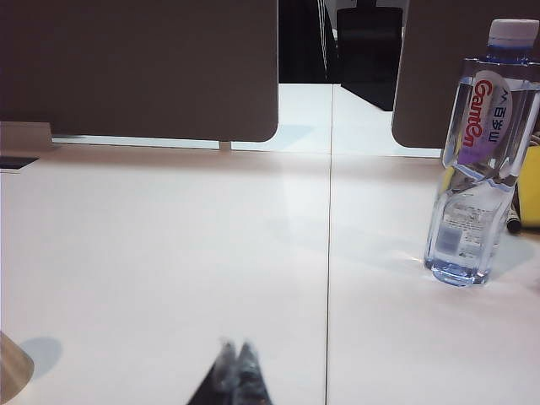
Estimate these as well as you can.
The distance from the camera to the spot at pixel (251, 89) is 65.8 cm.
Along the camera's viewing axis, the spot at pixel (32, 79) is 69.9 cm out.
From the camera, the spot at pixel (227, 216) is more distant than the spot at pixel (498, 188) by 16.4 cm.
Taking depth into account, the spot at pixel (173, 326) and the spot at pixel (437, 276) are 25.9 cm apart.
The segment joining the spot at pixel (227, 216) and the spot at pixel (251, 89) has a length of 26.4 cm.
